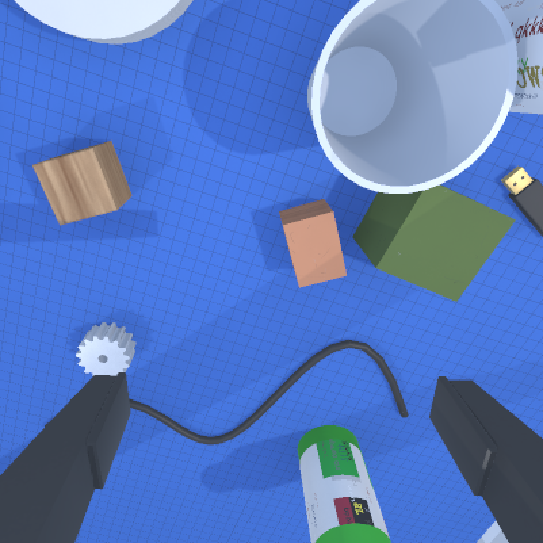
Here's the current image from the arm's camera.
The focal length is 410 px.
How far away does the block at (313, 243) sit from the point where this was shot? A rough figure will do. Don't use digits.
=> twenty-four centimetres
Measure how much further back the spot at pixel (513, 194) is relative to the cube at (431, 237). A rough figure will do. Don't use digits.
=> four centimetres
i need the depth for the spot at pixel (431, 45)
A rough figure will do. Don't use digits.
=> nineteen centimetres
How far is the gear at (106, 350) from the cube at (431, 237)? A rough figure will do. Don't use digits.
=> twenty-two centimetres
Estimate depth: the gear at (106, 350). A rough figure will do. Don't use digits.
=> twenty-seven centimetres
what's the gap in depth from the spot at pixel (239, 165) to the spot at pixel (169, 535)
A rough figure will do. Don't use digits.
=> thirteen centimetres
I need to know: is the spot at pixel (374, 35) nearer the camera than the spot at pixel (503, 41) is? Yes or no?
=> no
